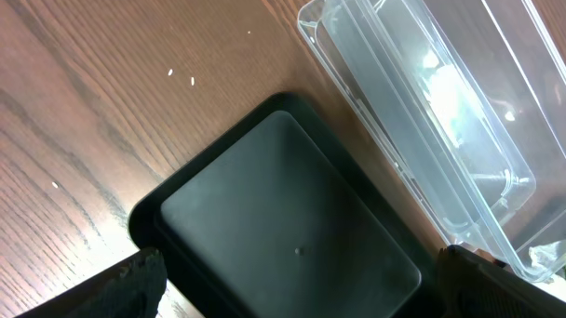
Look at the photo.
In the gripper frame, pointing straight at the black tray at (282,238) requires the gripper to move down.
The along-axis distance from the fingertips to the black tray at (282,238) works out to 164 millimetres.
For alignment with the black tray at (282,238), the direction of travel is left.
